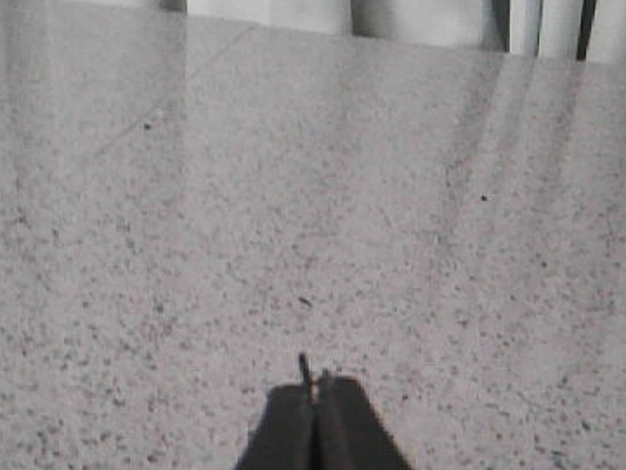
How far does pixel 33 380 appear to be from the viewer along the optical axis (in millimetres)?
252

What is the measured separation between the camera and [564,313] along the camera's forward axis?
299mm

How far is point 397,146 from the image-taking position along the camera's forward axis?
435mm

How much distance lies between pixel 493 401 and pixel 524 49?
1.386 feet

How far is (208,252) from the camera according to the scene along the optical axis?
12.79 inches

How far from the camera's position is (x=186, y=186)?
37.9cm

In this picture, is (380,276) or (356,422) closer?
(356,422)

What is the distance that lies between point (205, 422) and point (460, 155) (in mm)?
233

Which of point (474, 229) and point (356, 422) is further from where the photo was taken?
point (474, 229)

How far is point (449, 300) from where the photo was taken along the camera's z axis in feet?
0.993

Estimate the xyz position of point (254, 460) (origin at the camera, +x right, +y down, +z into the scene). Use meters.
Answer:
(-0.006, 0.024, 0.092)

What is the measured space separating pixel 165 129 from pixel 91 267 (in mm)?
143

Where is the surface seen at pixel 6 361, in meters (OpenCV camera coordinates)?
(-0.093, 0.038, 0.260)

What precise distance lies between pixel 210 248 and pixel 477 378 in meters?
0.118

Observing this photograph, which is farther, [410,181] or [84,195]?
[410,181]

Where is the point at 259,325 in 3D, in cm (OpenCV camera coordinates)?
(-1.8, 3.0, 28.4)

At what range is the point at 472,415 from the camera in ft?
0.814

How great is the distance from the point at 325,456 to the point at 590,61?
55.0 cm

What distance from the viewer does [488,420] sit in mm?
246

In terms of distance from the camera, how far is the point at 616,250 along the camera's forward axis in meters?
0.342

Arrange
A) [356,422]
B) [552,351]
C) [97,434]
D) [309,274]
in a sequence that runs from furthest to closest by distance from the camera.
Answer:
1. [309,274]
2. [552,351]
3. [97,434]
4. [356,422]

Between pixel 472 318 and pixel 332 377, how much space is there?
0.061 m

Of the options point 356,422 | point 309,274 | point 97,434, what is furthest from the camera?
point 309,274
